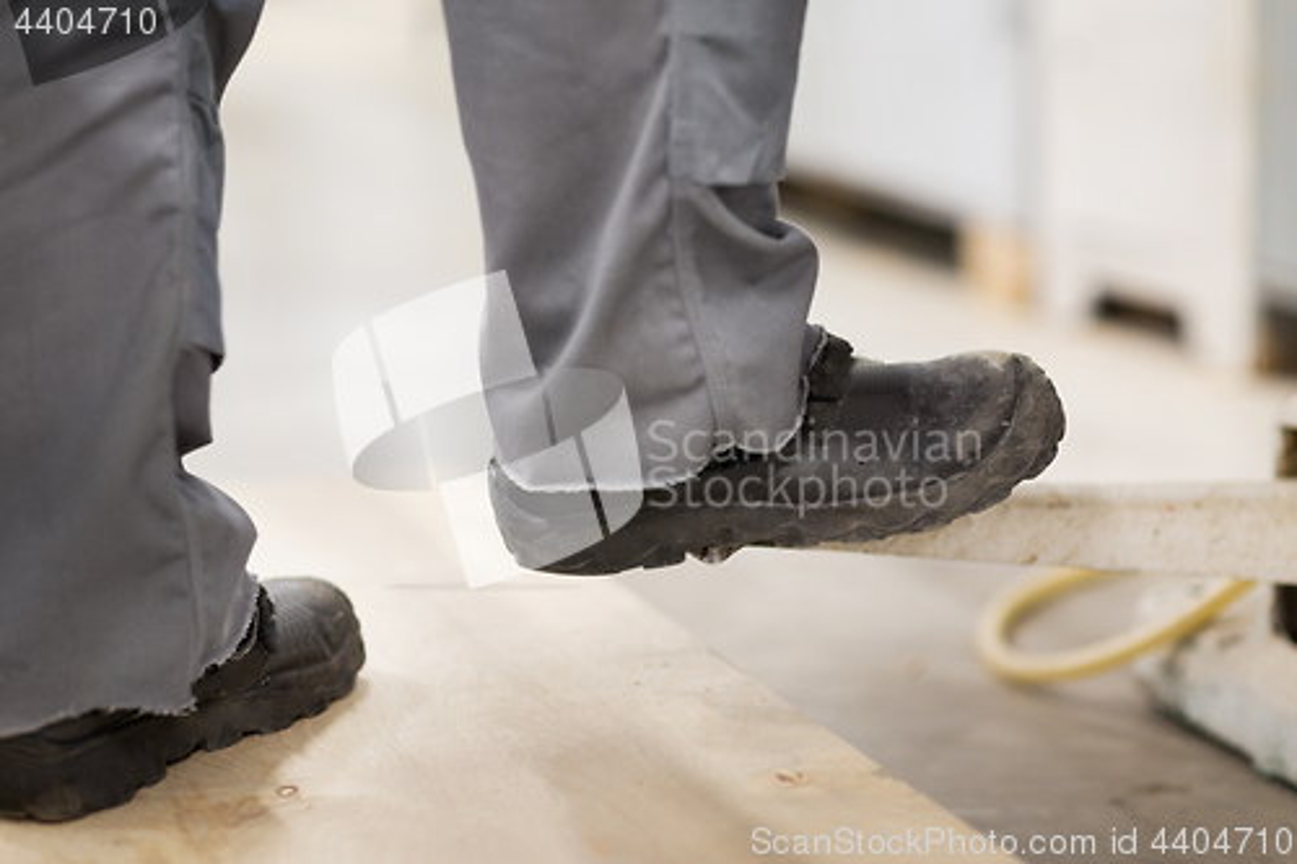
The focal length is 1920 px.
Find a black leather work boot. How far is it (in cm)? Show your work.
Position in the image: (823, 468)
Edge pixels: (512, 551), (1062, 406)
Apparent span = sqrt((1062 - 512)^2 + (551 - 406)^2) = 569 px
True span: about 29.8 cm
Depth = focal length * true span / apparent span = 1920 * 29.8 / 569 = 100.6 cm
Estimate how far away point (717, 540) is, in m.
1.015
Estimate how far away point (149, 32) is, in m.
0.911
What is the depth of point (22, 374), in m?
0.912
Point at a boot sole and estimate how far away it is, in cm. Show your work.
Position in the image: (805, 522)
Edge pixels: (520, 564), (1054, 450)
Apparent span = sqrt((1054 - 520)^2 + (564 - 450)^2) = 546 px
True span: about 28.7 cm
Depth = focal length * true span / apparent span = 1920 * 28.7 / 546 = 100.9 cm
